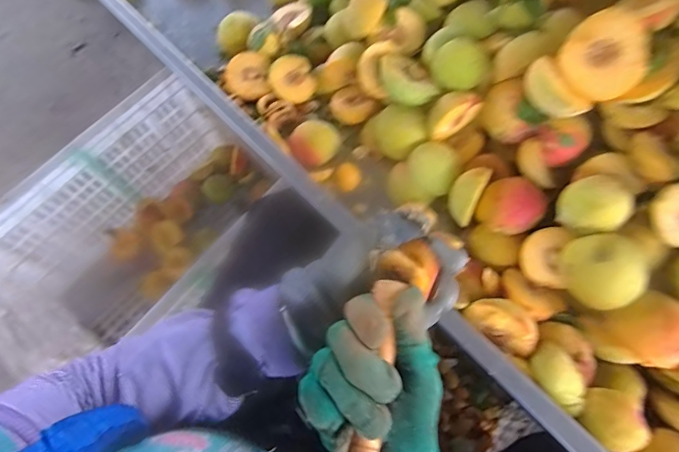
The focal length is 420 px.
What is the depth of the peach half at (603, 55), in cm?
38.5
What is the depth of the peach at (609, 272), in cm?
39.8
